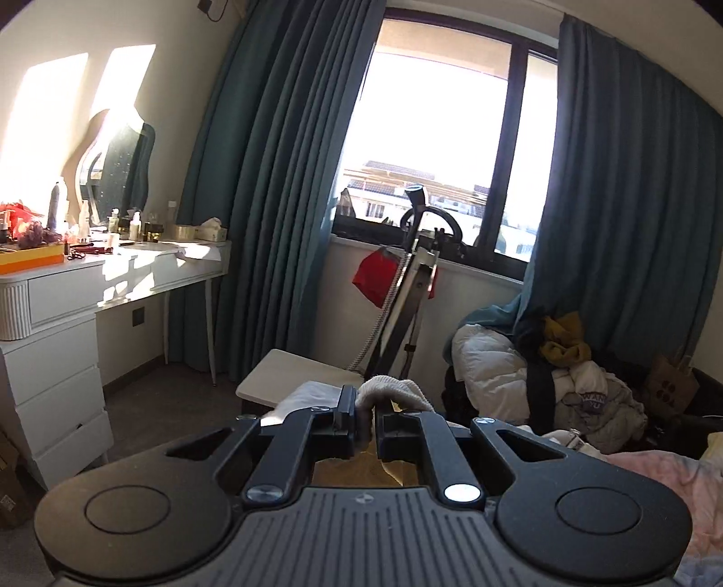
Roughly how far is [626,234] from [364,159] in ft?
4.584

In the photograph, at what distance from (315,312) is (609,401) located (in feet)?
4.547

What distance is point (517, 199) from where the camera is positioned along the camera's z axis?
5.057ft

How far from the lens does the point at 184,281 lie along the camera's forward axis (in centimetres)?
121.1

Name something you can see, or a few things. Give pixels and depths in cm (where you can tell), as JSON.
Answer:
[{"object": "teal curtains", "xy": [628, 216], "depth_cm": 125.8}, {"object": "red cloth", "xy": [379, 277], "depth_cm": 138.0}, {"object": "white dresser", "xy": [59, 325]}]

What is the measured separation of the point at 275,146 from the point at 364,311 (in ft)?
3.060

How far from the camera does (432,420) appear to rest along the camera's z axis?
9.3cm

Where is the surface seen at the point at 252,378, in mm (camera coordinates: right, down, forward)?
(-381, 218, 1063)

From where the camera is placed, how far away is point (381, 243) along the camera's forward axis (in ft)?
5.264

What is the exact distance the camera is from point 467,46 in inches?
54.57

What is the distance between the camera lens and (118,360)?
1.324m

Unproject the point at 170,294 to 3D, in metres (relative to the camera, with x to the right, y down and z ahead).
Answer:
(-1.057, -0.099, 1.594)

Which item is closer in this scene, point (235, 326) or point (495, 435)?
point (495, 435)

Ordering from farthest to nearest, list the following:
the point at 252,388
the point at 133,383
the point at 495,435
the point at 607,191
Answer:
1. the point at 133,383
2. the point at 607,191
3. the point at 252,388
4. the point at 495,435

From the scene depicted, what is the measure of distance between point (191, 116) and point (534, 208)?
6.042ft

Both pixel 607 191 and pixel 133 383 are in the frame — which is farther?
pixel 133 383

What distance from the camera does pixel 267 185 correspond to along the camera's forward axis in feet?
4.936

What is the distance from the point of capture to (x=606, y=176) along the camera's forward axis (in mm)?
1246
